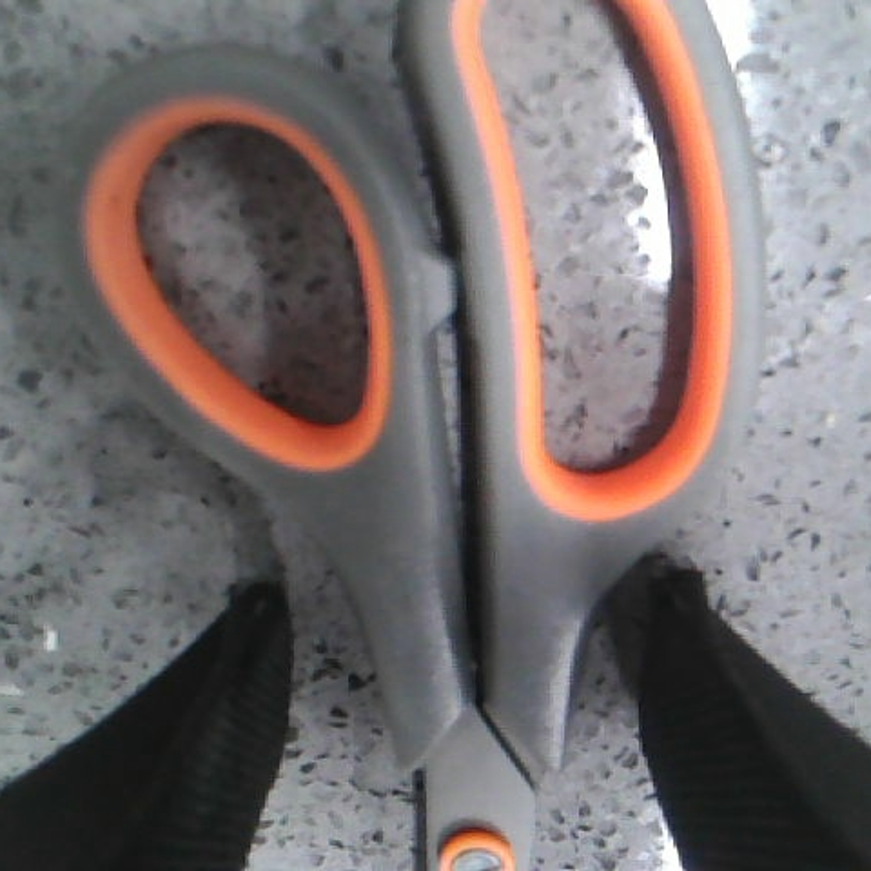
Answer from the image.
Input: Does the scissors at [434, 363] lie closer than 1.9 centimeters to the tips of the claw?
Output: No
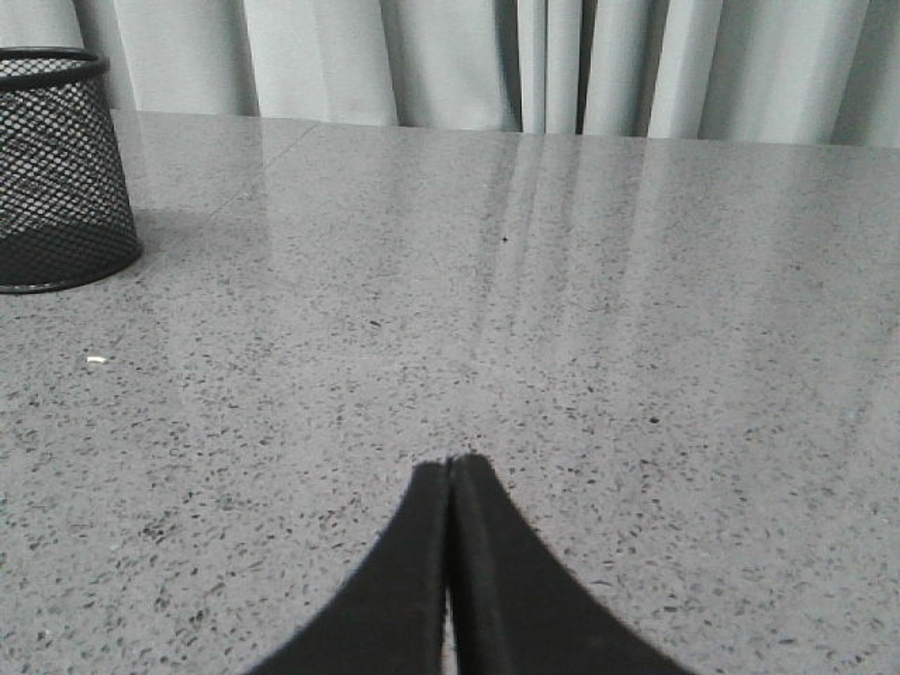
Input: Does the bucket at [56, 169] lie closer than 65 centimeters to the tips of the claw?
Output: Yes
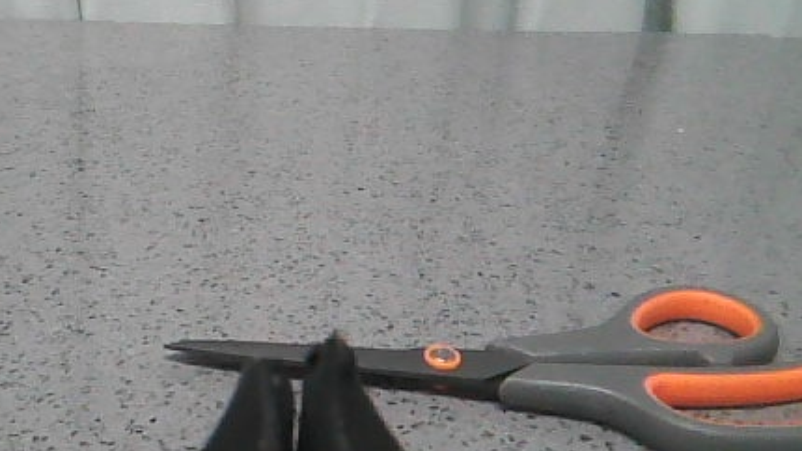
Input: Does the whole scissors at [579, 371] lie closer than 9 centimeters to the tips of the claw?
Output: No
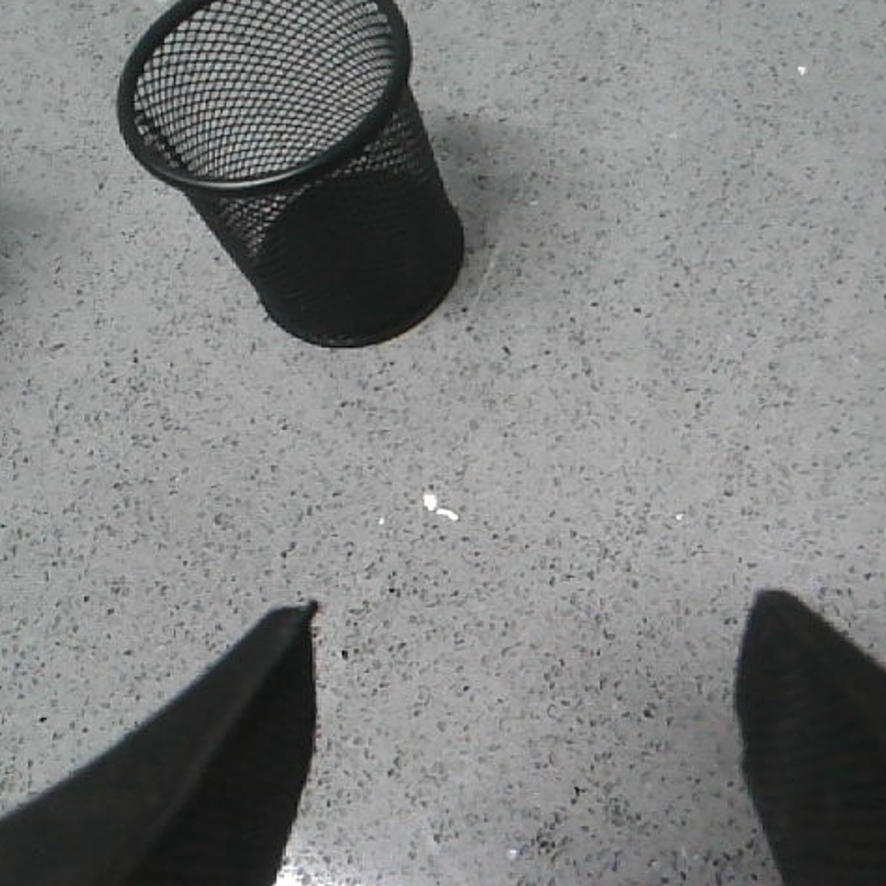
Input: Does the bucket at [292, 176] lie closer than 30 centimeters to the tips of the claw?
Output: Yes
